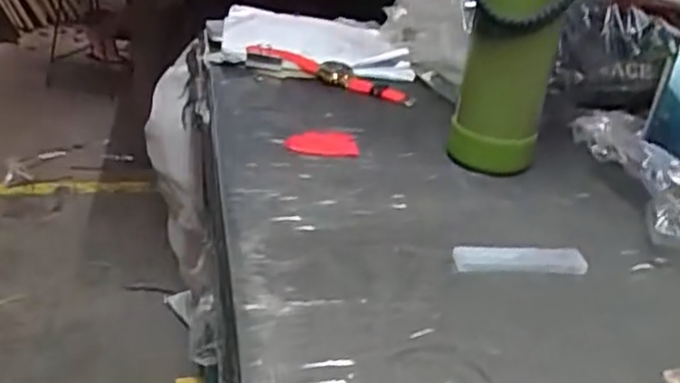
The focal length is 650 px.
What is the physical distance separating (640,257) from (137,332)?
4.581ft

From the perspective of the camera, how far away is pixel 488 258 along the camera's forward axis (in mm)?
556

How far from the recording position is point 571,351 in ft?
1.546

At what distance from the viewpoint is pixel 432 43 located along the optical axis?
0.998 meters

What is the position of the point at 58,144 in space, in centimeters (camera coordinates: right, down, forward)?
(-114.8, -19.0, 266.2)

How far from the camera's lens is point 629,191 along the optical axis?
27.74 inches

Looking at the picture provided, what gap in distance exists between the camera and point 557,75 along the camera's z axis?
974mm

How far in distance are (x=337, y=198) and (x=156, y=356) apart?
3.787 ft

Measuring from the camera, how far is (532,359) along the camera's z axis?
0.461 metres

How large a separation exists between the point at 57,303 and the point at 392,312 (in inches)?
61.07

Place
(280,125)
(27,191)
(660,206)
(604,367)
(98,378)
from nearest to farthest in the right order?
(604,367), (660,206), (280,125), (98,378), (27,191)

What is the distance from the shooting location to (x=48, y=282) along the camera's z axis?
1.824 meters

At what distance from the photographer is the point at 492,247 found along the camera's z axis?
0.565 m

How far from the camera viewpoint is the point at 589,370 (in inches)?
18.03

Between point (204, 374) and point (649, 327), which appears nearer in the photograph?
point (649, 327)

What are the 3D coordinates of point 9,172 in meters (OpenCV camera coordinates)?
(-1.175, -0.069, 2.323)

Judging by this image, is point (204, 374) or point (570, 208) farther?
point (204, 374)

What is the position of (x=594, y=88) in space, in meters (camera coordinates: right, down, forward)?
(0.376, -0.153, 0.964)

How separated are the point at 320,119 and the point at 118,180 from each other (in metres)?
1.797

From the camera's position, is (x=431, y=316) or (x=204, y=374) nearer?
(x=431, y=316)

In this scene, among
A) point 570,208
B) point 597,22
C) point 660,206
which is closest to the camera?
point 660,206

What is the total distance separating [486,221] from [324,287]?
0.190m

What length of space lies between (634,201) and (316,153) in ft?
1.116
